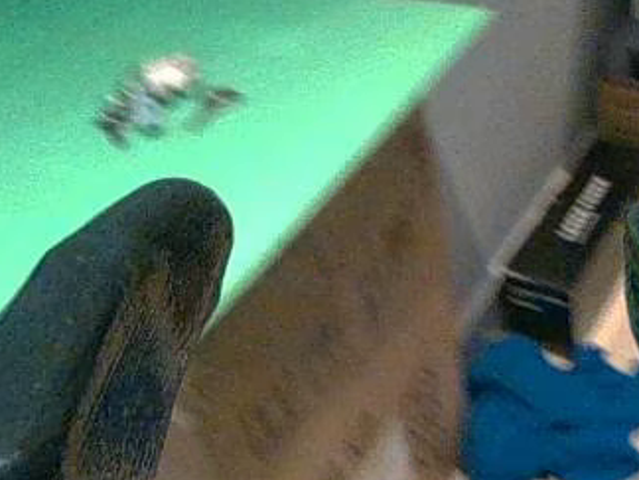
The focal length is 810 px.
Q: What is the depth value of the keys near (162, 93)? [mm]
A: Approx. 563 millimeters.
Q: How far is the keys near (162, 93) away from the spot at (239, 125)? [mm]
A: Approx. 70 millimeters.
Q: Could you work out the distance between the spot at (267, 194) and the spot at (555, 469)? [mm]
A: Approx. 583 millimeters.
Q: Between the spot at (604, 202) and the spot at (346, 463), which is at greater depth?
A: The spot at (604, 202).
